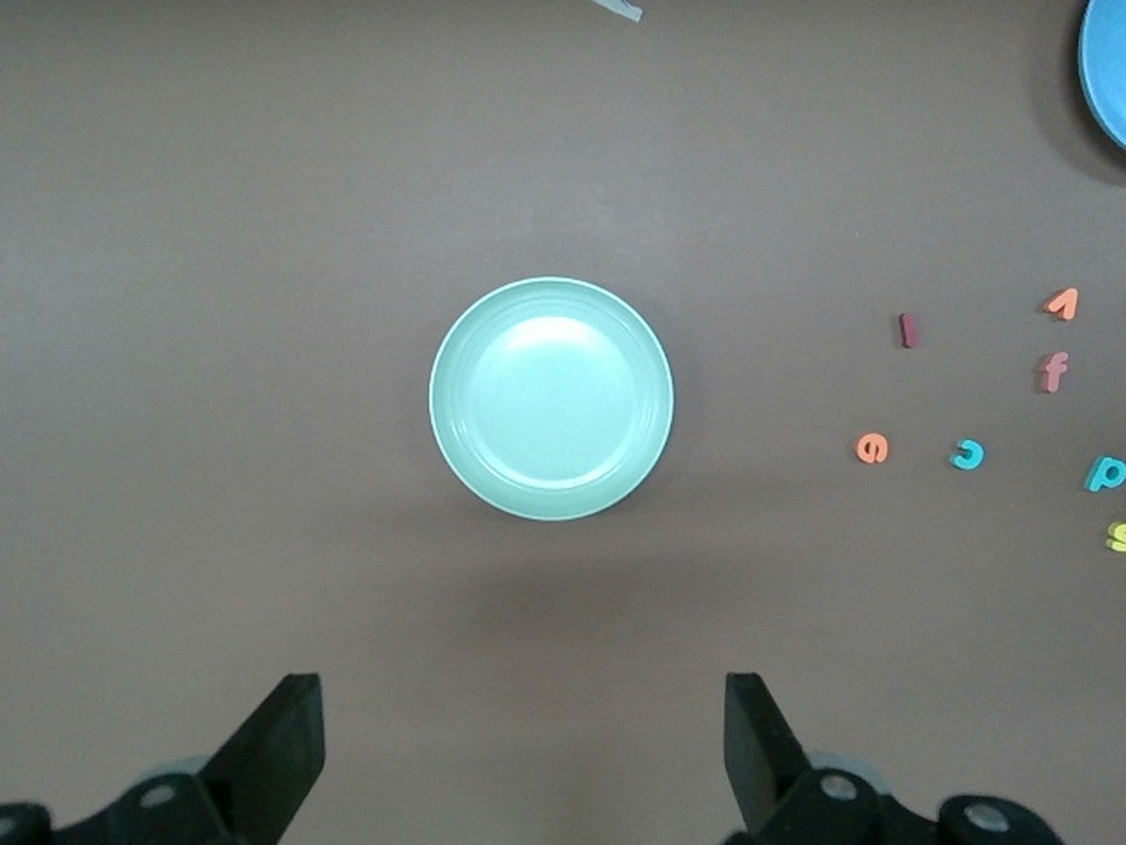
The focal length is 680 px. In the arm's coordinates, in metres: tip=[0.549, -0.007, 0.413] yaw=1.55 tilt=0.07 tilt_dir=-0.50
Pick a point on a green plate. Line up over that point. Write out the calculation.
Green plate: pixel (551, 400)
Spot straight below the gripper: (573, 427)
Gap right in the image ≈ -0.018 m
Gap up in the image ≈ 0.024 m
Image right, in the arm's axes = (cos(yaw), sin(yaw)) = (cos(1.55), sin(1.55)) = (0.021, 1.000)
Image up, in the arm's axes = (-sin(yaw), cos(yaw)) = (-1.000, 0.021)
Move = gap right × image right + gap up × image up = -0.018 × (0.021, 1.000) + 0.024 × (-1.000, 0.021) = (-0.024, -0.017) m
Target = tip + move = (0.549, -0.007) + (-0.024, -0.017) = (0.525, -0.024) m
Distance to move = √((-0.024)² + (-0.017)²) = 0.029 m
Lined up already (within 0.02 m)? 0.029 ≥ 0.02, so no
